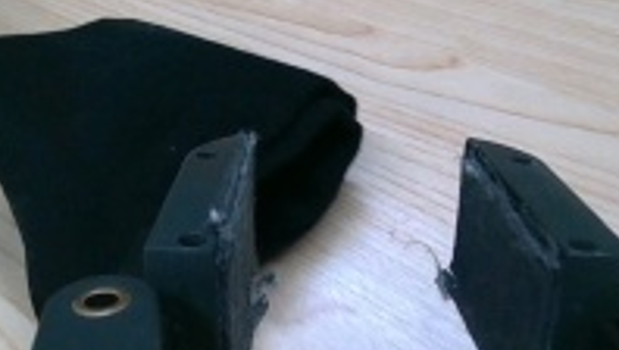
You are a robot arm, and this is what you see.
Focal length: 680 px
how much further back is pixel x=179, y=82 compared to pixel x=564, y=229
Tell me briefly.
It's 111 millimeters deeper.
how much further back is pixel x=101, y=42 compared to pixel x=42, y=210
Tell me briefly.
It's 30 millimeters deeper.
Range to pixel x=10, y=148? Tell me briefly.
I'd say 173 millimeters.
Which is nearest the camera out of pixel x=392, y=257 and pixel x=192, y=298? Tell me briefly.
Pixel x=192, y=298 is closer.
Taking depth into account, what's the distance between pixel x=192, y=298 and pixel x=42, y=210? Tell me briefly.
I'd say 103 millimeters.
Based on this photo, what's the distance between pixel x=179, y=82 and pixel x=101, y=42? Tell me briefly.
30 millimeters
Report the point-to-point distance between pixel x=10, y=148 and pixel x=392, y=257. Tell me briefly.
It comes to 103 millimeters.
